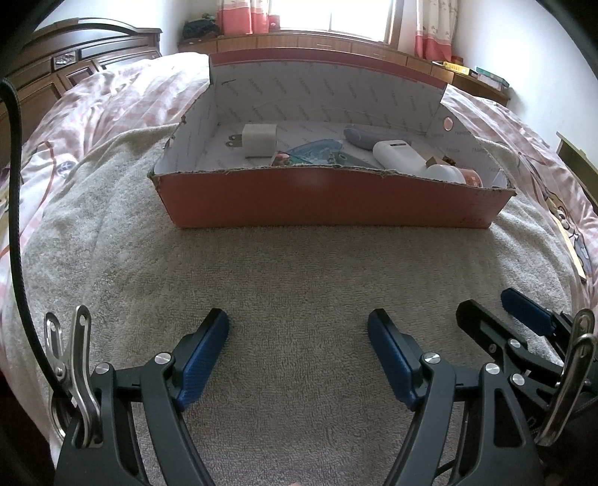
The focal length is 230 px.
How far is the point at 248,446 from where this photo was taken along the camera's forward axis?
0.081 meters

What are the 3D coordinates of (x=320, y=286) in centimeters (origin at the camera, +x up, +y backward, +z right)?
(-2.0, -13.1, 1.2)

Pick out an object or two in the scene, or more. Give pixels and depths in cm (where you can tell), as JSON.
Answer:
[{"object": "white charger plug", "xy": [258, 140], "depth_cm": 17.6}, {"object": "black cable", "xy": [15, 209]}, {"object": "red cardboard box", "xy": [329, 204], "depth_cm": 13.5}, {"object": "beige towel", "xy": [292, 284], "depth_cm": 13.1}, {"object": "teal packet", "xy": [314, 150], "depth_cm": 18.2}, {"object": "wooden window ledge", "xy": [336, 43]}]

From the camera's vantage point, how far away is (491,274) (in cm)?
14.1

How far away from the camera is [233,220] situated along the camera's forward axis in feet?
0.470

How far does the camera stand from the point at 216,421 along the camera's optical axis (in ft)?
0.283

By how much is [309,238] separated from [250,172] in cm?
5.9

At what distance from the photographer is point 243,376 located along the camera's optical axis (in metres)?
0.101

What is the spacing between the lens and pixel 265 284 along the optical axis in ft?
0.428

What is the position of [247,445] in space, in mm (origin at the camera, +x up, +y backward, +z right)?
(-95, -81, -25)

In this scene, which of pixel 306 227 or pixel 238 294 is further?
pixel 306 227

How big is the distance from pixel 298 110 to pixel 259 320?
23.1 centimetres

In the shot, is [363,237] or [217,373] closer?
[217,373]

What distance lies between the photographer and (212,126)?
0.211m

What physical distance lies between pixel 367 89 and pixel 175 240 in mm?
249

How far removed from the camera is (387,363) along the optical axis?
8.6cm

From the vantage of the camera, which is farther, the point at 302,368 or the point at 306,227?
the point at 306,227

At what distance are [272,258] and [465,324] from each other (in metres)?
0.125
